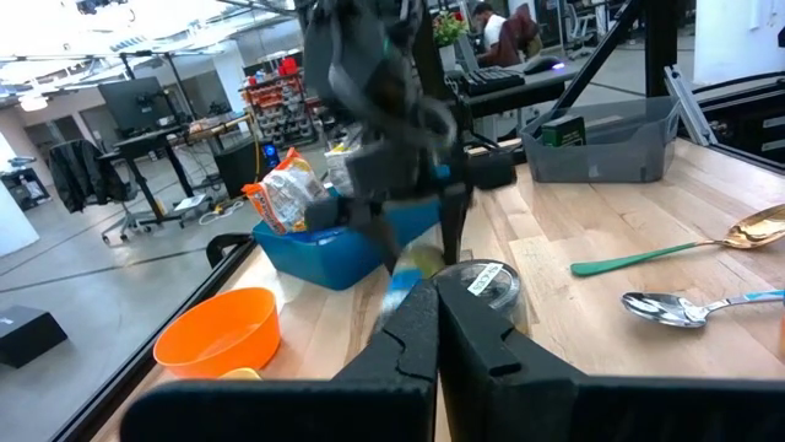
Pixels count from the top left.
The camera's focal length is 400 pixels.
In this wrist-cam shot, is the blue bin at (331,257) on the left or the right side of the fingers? Left.
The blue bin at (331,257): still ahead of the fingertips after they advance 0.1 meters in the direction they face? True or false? True.
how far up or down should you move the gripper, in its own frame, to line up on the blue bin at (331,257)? 0.137 meters down.
